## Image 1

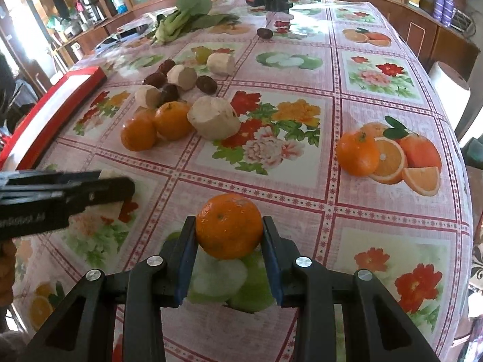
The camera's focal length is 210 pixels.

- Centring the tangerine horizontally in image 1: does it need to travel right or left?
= left
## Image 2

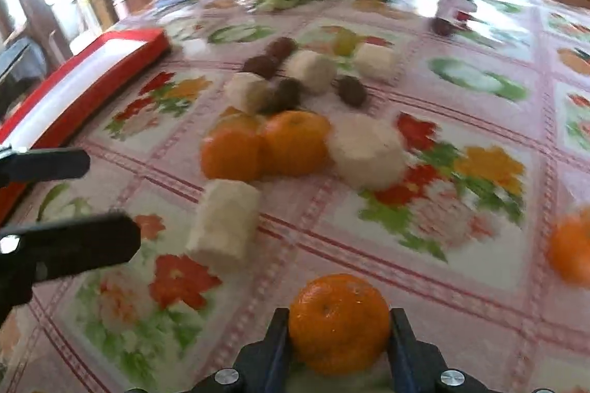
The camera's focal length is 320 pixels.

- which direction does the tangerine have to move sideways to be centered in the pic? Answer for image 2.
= left
